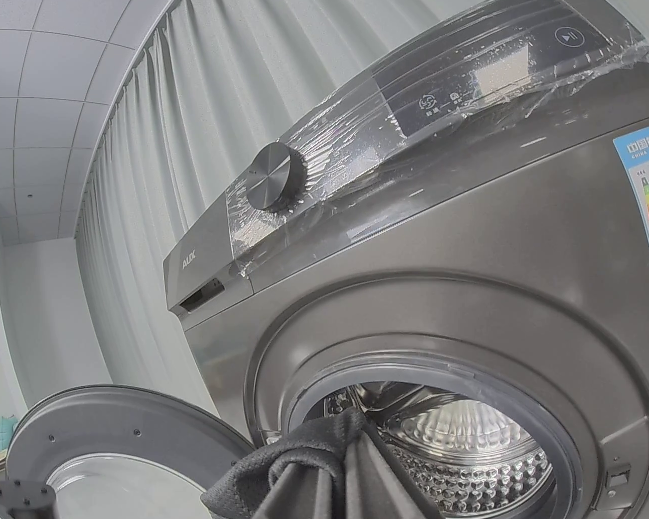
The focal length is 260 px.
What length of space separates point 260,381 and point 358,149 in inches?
10.89

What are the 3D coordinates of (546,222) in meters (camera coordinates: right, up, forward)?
(0.130, 0.025, 0.124)

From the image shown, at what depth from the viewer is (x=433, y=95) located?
0.15m

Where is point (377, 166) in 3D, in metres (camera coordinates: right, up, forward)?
(0.035, 0.063, 0.171)

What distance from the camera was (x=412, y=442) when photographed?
47.4 centimetres

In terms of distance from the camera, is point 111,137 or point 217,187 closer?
point 217,187

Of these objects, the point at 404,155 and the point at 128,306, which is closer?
the point at 404,155

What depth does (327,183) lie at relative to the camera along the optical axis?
0.19 metres

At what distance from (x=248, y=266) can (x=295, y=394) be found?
0.15 metres

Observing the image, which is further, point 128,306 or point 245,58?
point 128,306

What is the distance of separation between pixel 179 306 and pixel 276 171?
270 millimetres

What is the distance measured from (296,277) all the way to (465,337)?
0.15 m

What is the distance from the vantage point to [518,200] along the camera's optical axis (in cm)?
13.2

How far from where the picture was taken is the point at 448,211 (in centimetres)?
15.6

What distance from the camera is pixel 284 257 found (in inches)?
9.22

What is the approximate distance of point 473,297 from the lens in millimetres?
158

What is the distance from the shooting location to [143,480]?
0.22 meters

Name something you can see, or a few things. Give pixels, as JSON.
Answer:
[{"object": "drum", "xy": [463, 459]}, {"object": "cloth", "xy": [272, 472]}]
